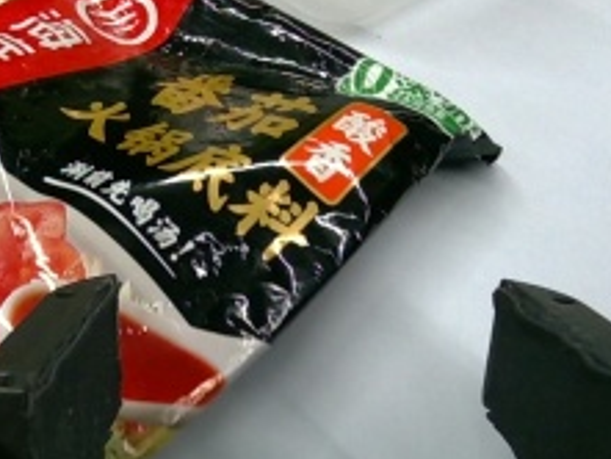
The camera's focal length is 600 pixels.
(1) From the camera's point of view, is the surface at <89, 15> more than 28 cm away? True or false?
Solution: False
(2) So how far away from us is the surface at <280, 266> in this picture, in centimeters?
Solution: About 13.1 cm
(3) distance from camera to the surface at <349, 283>, in centimeters?
Solution: About 16.2 cm
(4) Compare the surface at <534, 416> with the surface at <222, 120>: which one is closer to the camera?
Solution: The surface at <534, 416>
